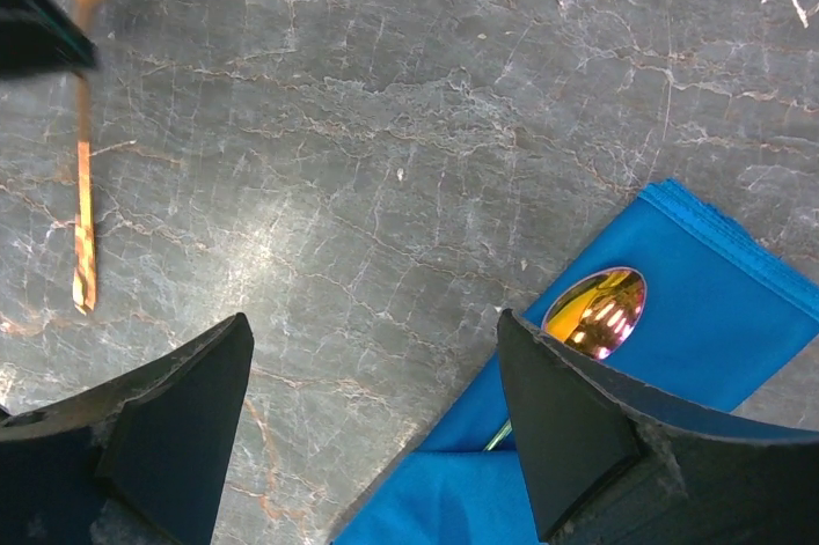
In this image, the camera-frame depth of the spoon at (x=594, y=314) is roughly 21 cm.
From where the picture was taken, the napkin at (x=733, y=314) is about 21 cm away.
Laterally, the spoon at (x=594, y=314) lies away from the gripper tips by 9 cm to the right.
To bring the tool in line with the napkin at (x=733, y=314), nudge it right.
